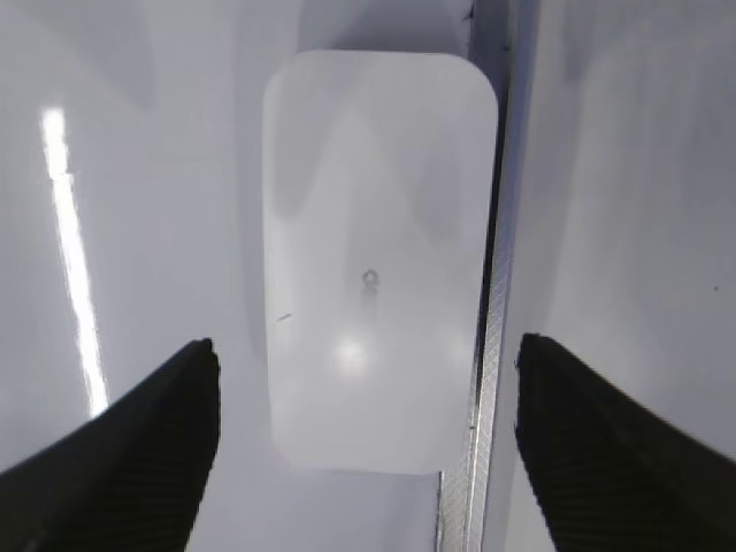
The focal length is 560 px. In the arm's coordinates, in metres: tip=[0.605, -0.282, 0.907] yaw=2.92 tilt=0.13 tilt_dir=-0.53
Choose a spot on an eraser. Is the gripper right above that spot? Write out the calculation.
Eraser: at (375, 258)
Spot straight below the gripper: (381, 280)
Gap right in the image ~ -0.002 m
Gap up in the image ~ 0.007 m
Image right, in the arm's axes = (cos(yaw), sin(yaw)) = (cos(2.92), sin(2.92)) = (-0.976, 0.220)
Image up, in the arm's axes = (-sin(yaw), cos(yaw)) = (-0.220, -0.976)
Move = gap right * image right + gap up * image up = -0.002 * (-0.976, 0.220) + 0.007 * (-0.220, -0.976) = (0.000, -0.007) m
Goal = tip + move = (0.605, -0.282) + (0.000, -0.007) = (0.605, -0.289) m
Distance to move = sqrt(0.000**2 + (-0.007)**2) = 0.007 m
Lined up (within 0.02 m)? 0.007 < 0.02, so yes
